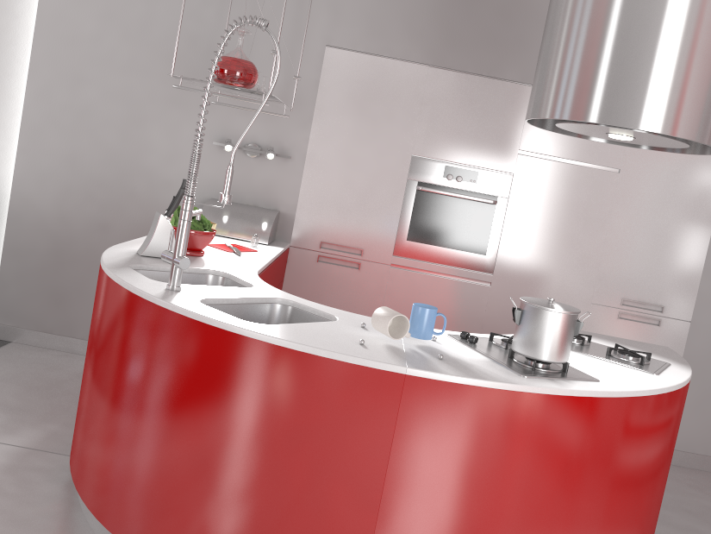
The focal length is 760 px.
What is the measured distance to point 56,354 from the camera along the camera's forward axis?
177 inches

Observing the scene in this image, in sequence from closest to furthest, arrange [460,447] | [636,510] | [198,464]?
1. [460,447]
2. [198,464]
3. [636,510]

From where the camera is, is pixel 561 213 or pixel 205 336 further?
pixel 561 213

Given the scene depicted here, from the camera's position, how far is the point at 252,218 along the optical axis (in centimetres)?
422

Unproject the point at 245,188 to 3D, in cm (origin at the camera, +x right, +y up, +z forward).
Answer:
(-64, 46, 444)

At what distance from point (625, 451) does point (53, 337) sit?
3.42 metres

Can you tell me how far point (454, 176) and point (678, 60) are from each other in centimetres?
223

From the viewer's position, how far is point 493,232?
175 inches

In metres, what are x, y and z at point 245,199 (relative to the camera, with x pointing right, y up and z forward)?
(-0.64, 0.39, 4.45)

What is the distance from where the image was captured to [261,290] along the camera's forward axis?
282 cm

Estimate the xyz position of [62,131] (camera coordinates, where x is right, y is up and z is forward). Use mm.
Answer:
(-1689, 781, 4421)

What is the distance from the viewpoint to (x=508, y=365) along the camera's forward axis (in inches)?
91.3

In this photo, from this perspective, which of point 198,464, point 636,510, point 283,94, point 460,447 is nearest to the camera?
point 460,447

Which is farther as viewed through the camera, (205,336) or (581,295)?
(581,295)

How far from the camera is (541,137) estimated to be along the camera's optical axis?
436cm

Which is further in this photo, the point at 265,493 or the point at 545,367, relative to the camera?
the point at 545,367

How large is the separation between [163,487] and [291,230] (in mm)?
2303

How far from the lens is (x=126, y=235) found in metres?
4.49

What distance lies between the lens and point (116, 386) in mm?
2511

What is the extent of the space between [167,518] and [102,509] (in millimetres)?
338

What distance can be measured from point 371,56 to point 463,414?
8.99ft

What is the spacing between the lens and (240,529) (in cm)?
222

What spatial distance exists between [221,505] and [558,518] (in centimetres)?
99
